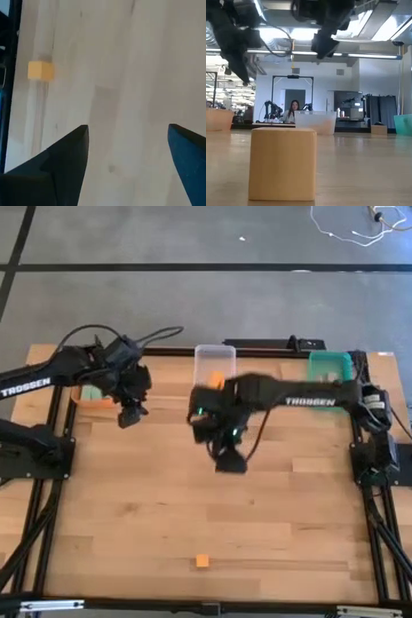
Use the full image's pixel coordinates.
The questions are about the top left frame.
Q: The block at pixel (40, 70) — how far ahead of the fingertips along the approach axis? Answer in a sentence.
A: Measured along the approach axis, the fingertips are short of the block at pixel (40, 70) by 8.6 in.
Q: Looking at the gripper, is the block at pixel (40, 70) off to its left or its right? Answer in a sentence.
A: With the gripper as reference, the block at pixel (40, 70) sits to the left.
